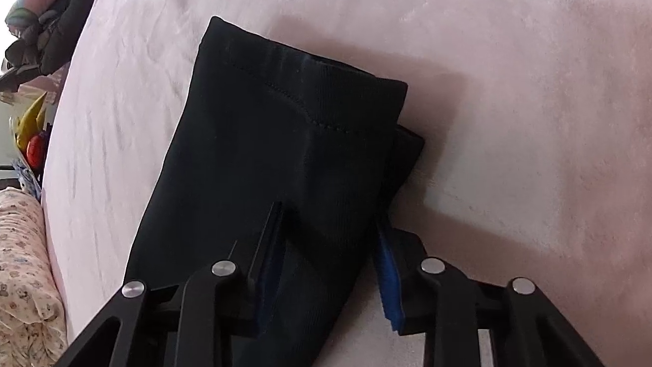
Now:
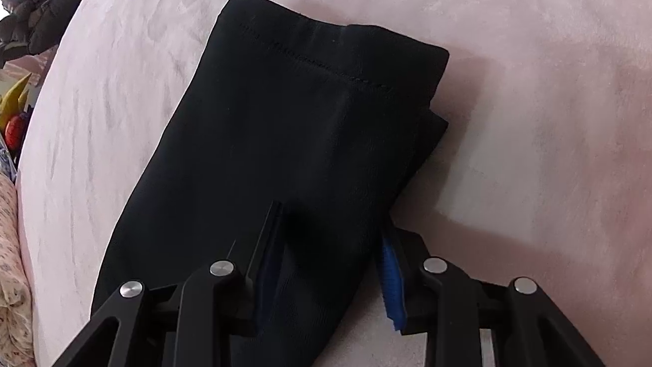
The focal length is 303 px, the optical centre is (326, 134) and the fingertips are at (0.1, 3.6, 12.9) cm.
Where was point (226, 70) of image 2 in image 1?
[210, 100]
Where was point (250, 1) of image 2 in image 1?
[225, 29]
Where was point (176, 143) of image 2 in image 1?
[178, 165]
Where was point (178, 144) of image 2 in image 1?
[179, 165]
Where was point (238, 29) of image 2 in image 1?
[217, 57]
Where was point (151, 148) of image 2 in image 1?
[158, 169]
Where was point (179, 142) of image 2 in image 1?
[180, 164]
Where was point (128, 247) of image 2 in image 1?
[145, 262]
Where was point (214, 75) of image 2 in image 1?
[202, 102]
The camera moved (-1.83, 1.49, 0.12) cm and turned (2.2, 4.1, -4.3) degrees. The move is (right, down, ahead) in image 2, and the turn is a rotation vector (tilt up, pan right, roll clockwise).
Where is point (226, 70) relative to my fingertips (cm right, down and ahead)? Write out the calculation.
In image 1: (210, 100)
Lens distortion: small
Without the rotation = (210, 100) rotated by (-2.2, -4.1, 4.3) degrees = (188, 101)
Shift in x = 188 - 226 = -38 px
Pixels from centre = 188 - 326 = -138 px
Depth = (focal length * move right - pixels from centre * move ahead) / shift = (303 * (-1.83) - (-138) * 0.12) / (-38) = (-554.49 - (-16.56)) / (-38) = -537.93 / (-38) = 14.2 cm
Right of the camera: about -4.9 cm
Down from the camera: about -3.2 cm
From the fingertips = (right, down, depth) - fingertips = (-4.9, -3.2, 14.2) - (0.1, 3.6, 12.9) = (-5.0, -6.8, 1.3) cm
Between the fingers? no
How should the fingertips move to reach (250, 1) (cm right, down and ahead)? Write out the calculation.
In image 1: (225, 29)
Lens distortion: large, but it mostly cancels out here
Without the rotation = (225, 29) rotated by (-2.2, -4.1, 4.3) degrees = (210, 31)
Shift in x = 210 - 250 = -40 px
Pixels from centre = 210 - 326 = -116 px
Depth = (focal length * move right - pixels from centre * move ahead) / shift = (303 * (-1.83) - (-116) * 0.12) / (-40) = (-554.49 - (-13.92)) / (-40) = -540.57 / (-40) = 13.5 cm
Right of the camera: about -3.7 cm
Down from the camera: about -6.5 cm
From the fingertips = (right, down, depth) - fingertips = (-3.7, -6.5, 13.5) - (0.1, 3.6, 12.9) = (-3.8, -10.1, 0.6) cm
Between the fingers? no
